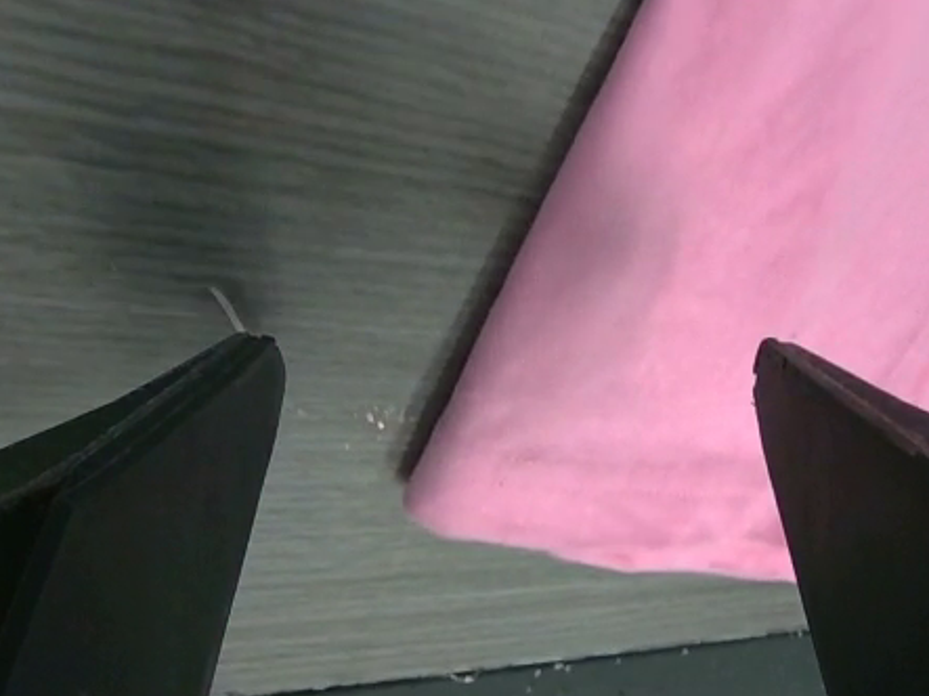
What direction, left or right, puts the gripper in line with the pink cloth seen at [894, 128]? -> Right
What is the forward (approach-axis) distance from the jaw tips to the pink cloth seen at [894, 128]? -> 2.4 inches
